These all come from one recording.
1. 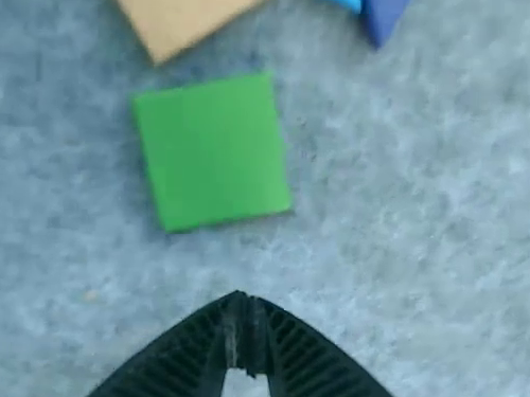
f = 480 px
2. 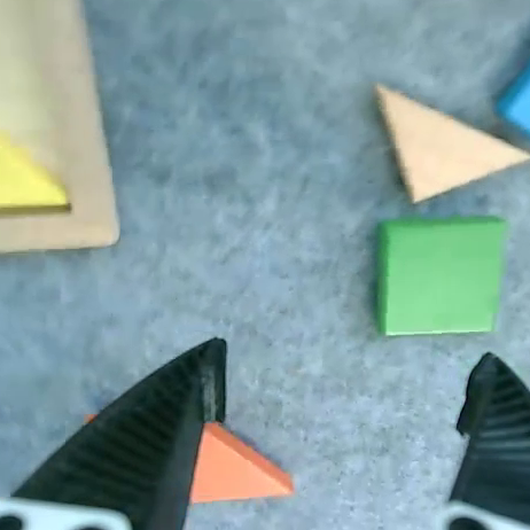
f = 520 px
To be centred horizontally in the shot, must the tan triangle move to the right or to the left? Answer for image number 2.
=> left
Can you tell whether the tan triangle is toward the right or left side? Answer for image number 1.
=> left
